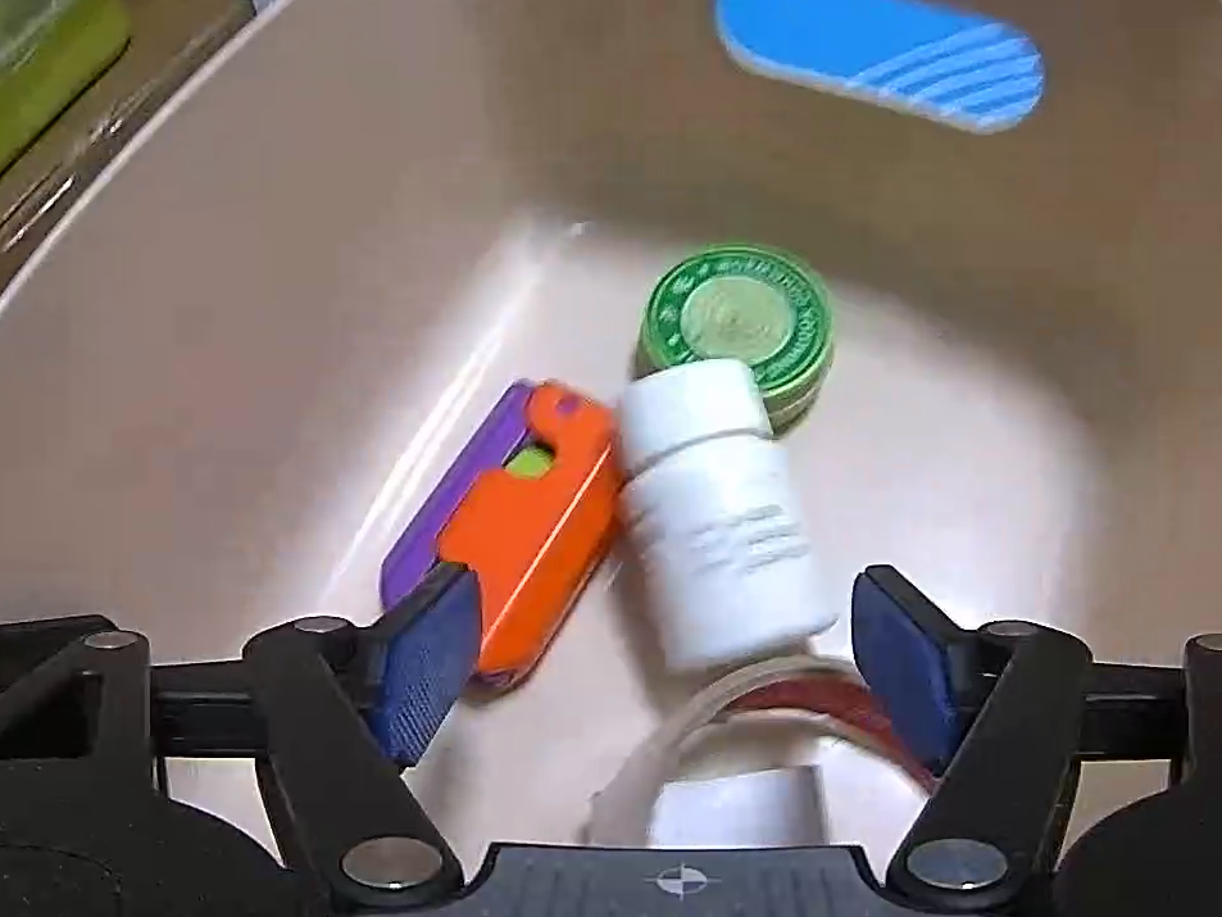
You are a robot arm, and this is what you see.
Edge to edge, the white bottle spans 35 millimeters.
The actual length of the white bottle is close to 62 millimeters.
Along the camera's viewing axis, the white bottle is 190 millimeters out.
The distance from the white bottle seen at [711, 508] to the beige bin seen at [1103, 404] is 115 millimeters.
